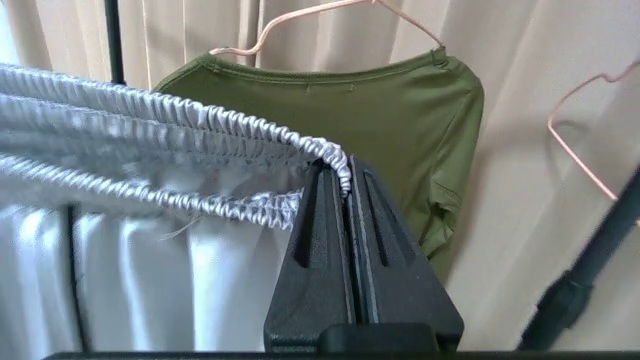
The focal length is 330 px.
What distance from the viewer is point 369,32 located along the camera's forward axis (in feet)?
1.616

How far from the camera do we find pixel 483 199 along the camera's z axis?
51.2cm

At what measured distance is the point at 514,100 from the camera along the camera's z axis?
0.439 m

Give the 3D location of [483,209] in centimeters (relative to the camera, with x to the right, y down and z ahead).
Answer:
(26.1, 4.4, 51.8)

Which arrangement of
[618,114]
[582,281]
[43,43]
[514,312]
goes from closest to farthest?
[582,281] < [618,114] < [514,312] < [43,43]

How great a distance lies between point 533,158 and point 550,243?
0.140 metres

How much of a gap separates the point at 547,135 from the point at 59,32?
1.012 metres

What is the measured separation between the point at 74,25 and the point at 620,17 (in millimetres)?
959

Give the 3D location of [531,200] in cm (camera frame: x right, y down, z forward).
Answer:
(31.3, 2.8, 47.9)

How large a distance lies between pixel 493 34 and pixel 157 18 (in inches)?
23.05

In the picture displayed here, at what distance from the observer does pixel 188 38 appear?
0.618 meters

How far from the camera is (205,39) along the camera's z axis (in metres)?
0.608

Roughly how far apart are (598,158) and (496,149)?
119 millimetres

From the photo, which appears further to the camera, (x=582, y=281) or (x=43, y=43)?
(x=43, y=43)

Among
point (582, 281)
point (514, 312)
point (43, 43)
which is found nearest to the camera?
point (582, 281)

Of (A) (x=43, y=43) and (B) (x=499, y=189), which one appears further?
(A) (x=43, y=43)

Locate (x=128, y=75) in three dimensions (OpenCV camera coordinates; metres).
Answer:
(-0.431, -0.241, 0.737)

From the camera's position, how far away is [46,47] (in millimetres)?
806

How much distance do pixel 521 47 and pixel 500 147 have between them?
13.5cm

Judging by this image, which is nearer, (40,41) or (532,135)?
(532,135)

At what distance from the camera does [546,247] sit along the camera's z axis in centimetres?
49.7

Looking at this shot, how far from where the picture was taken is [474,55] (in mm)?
438

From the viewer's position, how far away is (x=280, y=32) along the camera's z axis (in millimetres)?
547
